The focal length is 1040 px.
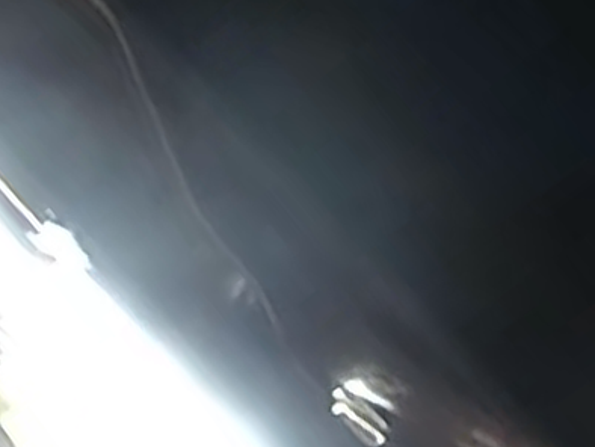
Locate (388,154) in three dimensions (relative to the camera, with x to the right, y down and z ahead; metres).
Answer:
(0.045, -0.034, 0.529)

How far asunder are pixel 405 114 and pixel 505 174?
55 mm

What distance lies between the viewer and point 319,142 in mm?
534

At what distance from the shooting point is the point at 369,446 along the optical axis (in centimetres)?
19.3

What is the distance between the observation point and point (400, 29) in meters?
0.511

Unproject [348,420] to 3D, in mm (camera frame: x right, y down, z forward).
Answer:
(9, 36, 194)

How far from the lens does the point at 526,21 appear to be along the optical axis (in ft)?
1.652

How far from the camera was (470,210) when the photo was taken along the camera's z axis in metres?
0.528

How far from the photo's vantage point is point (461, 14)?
0.506 m

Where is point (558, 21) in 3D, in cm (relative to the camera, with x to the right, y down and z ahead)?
(11.8, -9.3, 49.7)

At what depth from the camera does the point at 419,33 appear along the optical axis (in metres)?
0.511

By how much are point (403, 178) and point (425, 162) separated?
0.52 inches

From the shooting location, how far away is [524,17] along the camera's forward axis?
50.4cm

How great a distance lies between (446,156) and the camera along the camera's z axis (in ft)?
1.728
